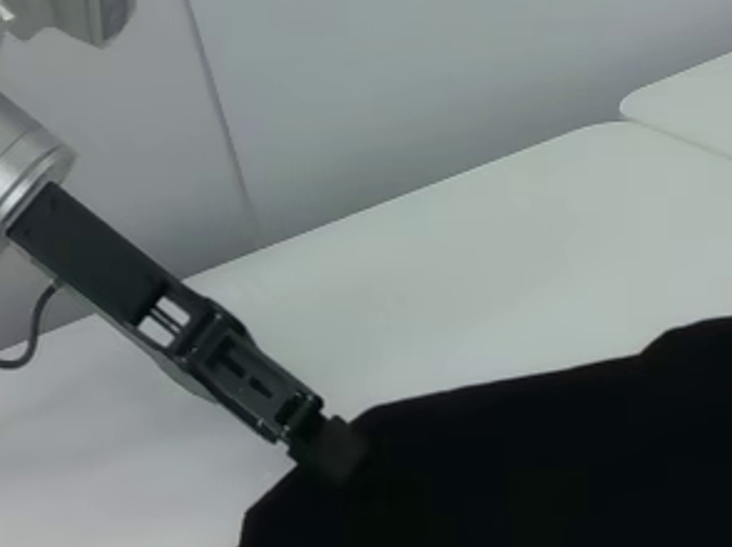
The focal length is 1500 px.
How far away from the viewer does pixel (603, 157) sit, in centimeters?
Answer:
approximately 81.7 cm
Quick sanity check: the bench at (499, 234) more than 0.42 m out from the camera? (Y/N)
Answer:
Y
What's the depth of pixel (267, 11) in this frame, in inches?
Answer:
approximately 33.8 in
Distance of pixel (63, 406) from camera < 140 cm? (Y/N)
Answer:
Y
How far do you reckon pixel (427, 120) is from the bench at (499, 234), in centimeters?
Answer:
approximately 16.8 cm
